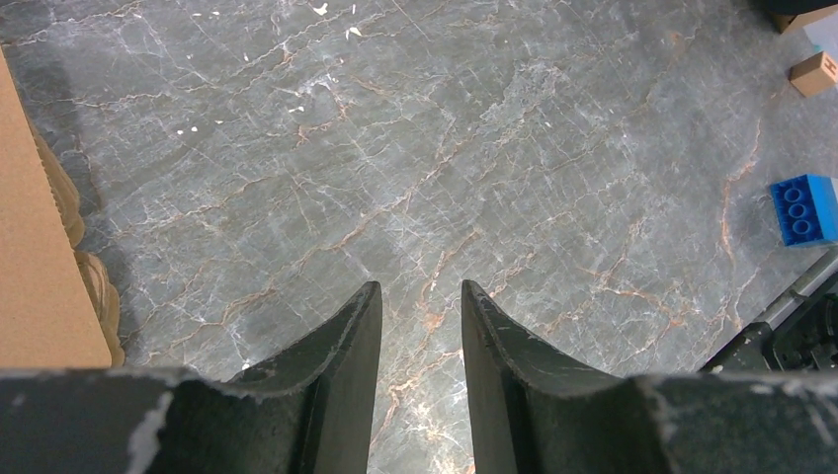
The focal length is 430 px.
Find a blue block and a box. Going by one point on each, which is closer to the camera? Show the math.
Blue block: pixel (804, 195), depth ≈ 40.3 cm
Box: pixel (50, 331), depth ≈ 16.5 cm
Depths: 16.5 < 40.3
Closer to the camera: box
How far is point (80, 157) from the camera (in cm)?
21.1
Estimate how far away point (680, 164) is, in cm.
38.1
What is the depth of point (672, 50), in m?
0.417
